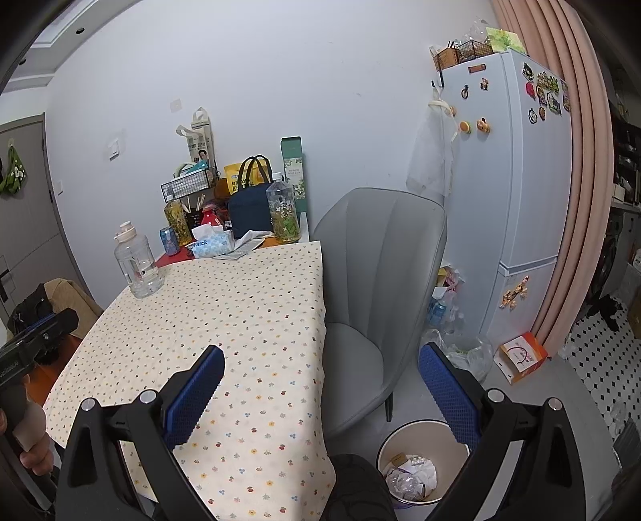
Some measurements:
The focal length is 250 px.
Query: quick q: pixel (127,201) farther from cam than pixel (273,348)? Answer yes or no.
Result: yes
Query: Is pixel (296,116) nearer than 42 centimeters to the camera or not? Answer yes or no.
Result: no
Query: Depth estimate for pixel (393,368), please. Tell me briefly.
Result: The depth is 59.0 centimeters.
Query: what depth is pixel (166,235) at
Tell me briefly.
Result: Close to 82.9 centimeters.
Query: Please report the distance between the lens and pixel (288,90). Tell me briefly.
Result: 88.7 centimeters or so.
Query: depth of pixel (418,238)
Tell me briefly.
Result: That's 54.0 centimeters.
